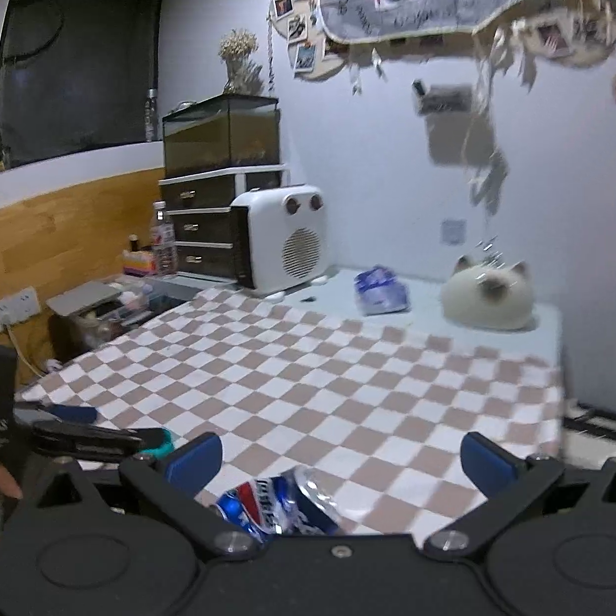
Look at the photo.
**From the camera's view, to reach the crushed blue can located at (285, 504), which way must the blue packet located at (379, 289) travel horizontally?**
Left

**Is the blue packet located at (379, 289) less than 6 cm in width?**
No

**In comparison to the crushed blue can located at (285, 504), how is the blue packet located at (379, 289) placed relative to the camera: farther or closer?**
Farther

